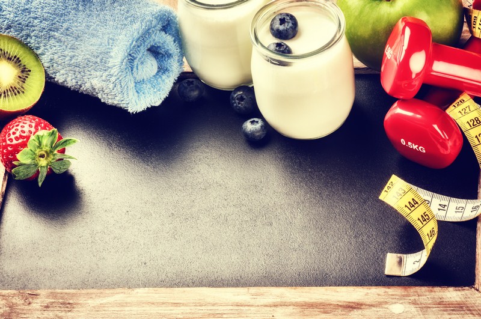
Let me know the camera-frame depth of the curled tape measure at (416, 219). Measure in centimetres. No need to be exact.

45

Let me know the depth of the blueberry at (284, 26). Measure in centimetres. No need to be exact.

47

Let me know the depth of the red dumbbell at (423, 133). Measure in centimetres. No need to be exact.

46

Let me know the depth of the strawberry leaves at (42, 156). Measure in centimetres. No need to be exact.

50

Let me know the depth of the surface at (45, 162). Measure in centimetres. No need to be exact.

50

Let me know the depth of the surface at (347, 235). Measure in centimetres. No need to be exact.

47

